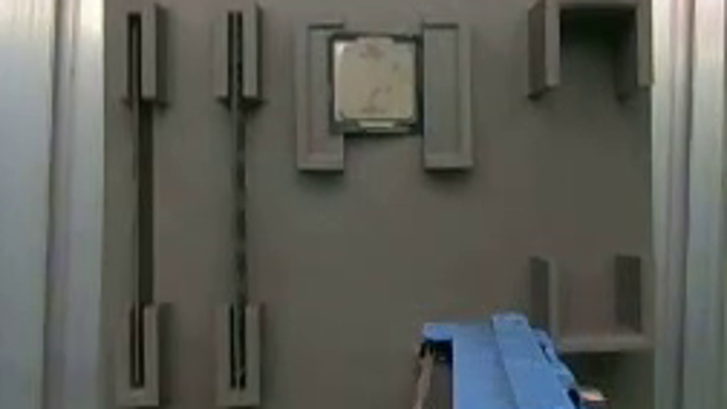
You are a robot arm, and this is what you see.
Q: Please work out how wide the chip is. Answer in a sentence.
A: It measures about 31 mm.
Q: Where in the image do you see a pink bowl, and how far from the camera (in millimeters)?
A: I'd need a view that shows the pink bowl, and this one doesn't.
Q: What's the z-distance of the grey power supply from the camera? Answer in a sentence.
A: I can't answer that: there isn't a grey power supply in the photo.
